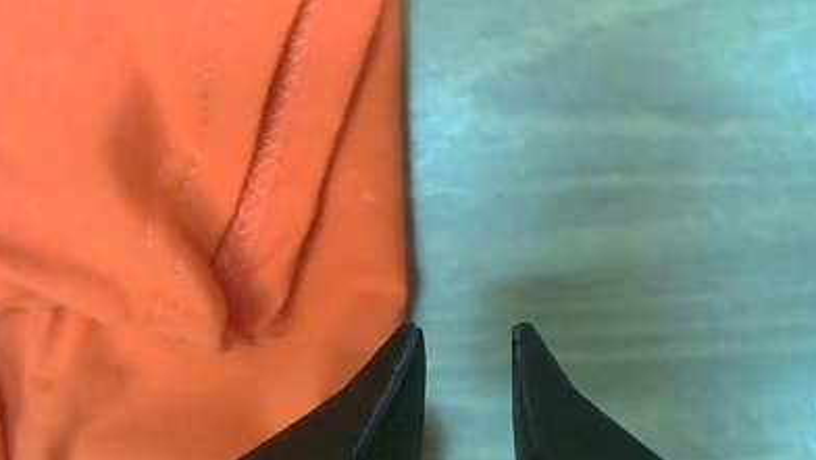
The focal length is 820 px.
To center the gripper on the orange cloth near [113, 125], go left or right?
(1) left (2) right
(1)
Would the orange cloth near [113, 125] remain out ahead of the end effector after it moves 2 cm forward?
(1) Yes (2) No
(1)
